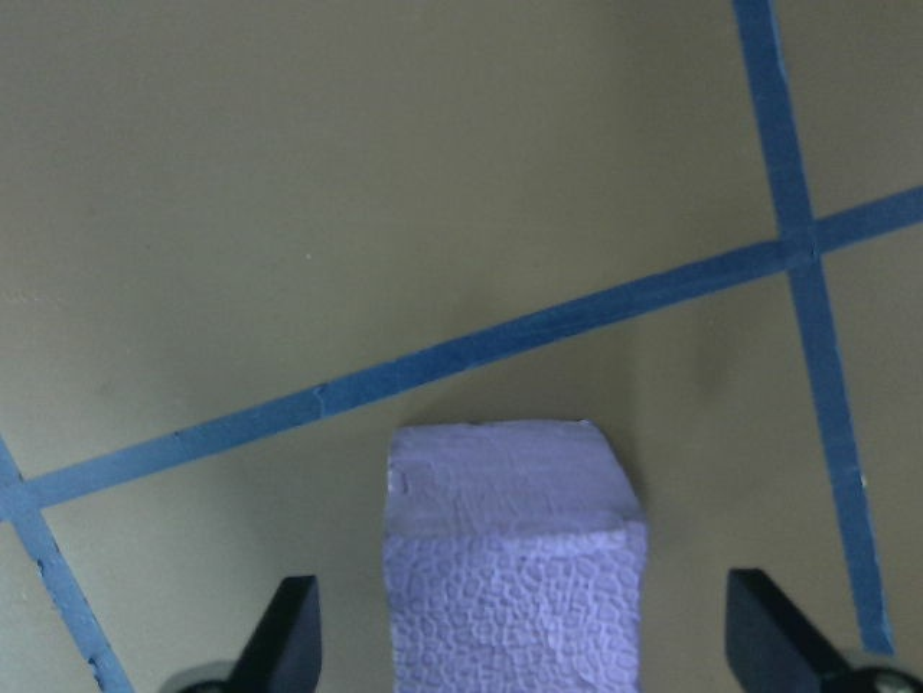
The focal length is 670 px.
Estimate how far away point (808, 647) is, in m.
0.11
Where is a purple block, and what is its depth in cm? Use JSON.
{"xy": [512, 571], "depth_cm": 13.8}
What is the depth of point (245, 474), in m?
0.20
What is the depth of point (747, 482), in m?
0.20
